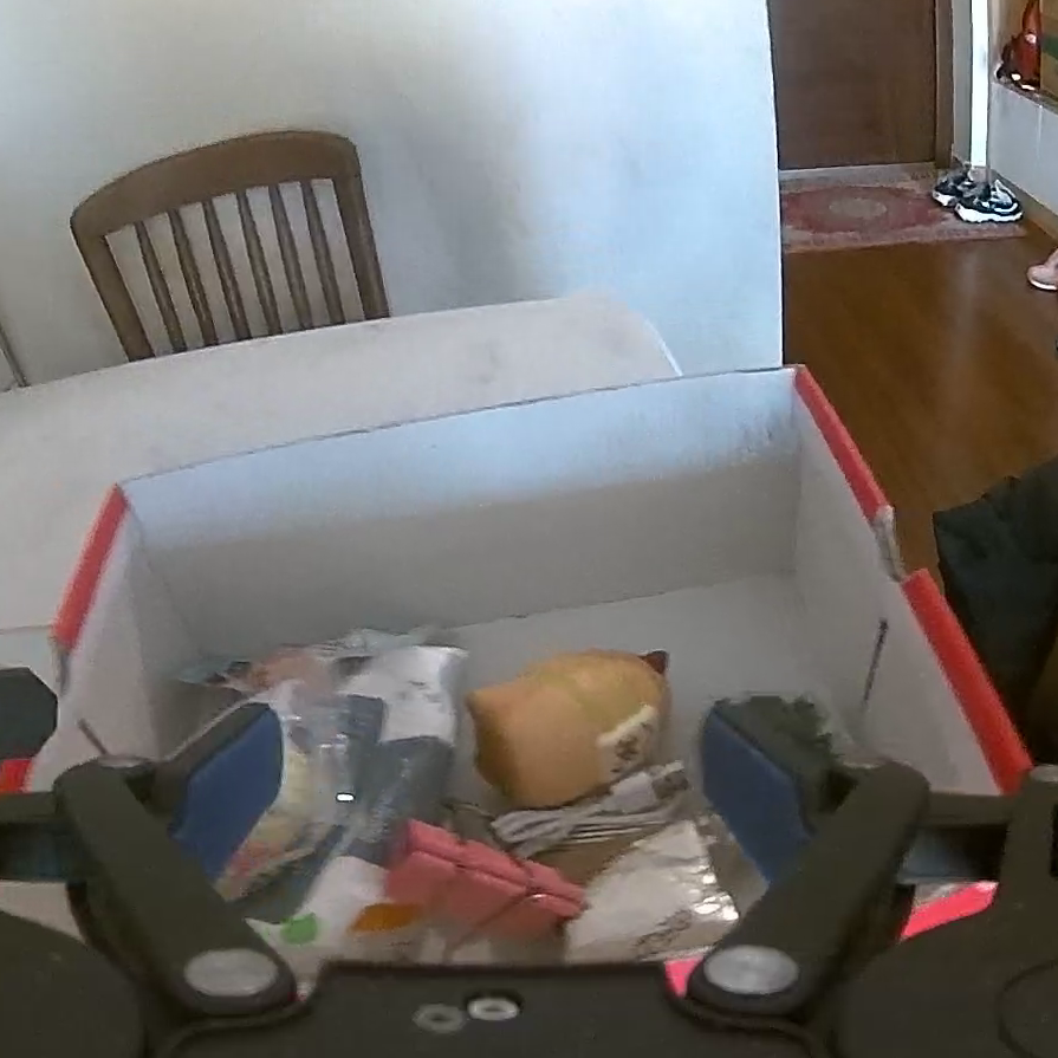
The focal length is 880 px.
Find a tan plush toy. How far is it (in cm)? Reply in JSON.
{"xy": [576, 721], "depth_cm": 28.8}
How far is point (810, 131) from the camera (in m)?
2.613
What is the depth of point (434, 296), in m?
1.332
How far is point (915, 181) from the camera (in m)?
2.578
